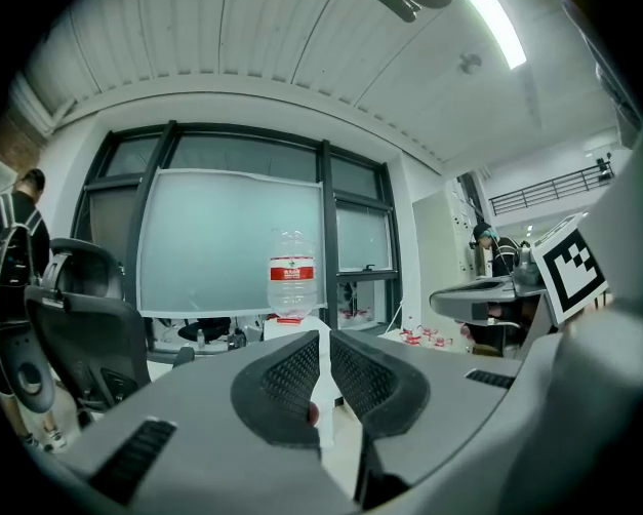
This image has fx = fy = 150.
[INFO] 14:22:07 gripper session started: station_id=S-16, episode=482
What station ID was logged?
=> The logged station ID is S-16.
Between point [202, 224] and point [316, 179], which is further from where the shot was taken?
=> Point [316, 179]
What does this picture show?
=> A wide-angle view from a gripper with two dark textured fingers, facing a clear plastic bottle with a red label in a room with large windows and a few people.
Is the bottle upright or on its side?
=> Upright
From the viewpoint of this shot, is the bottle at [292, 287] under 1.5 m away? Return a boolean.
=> True
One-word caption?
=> Gripper
